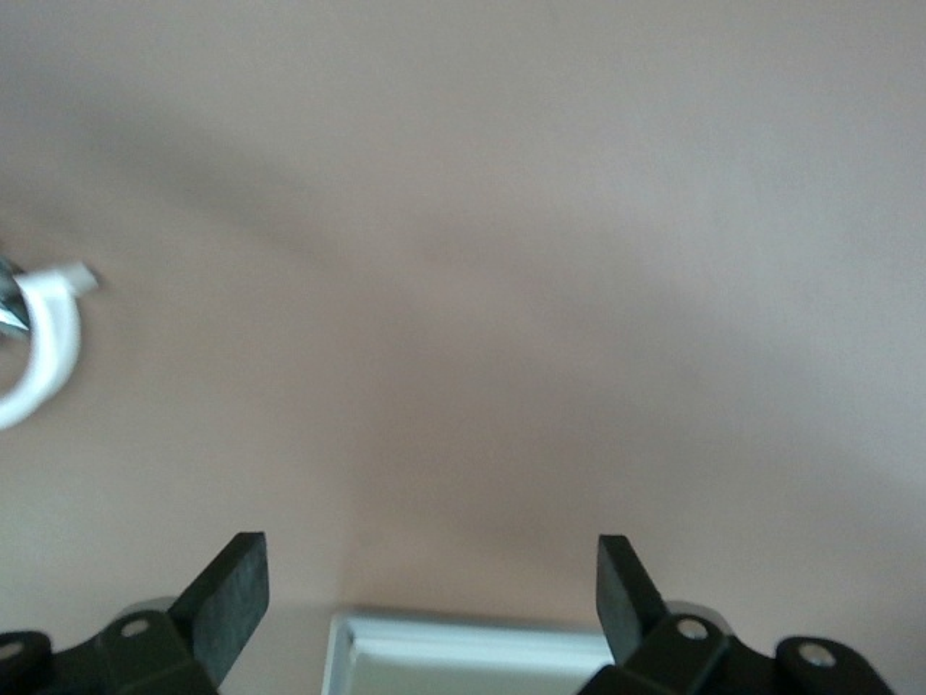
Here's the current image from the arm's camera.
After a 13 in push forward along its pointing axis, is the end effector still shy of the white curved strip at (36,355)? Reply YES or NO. NO
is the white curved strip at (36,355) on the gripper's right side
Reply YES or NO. NO
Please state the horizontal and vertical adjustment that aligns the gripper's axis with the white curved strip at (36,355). left 9.7 in; up 1.8 in
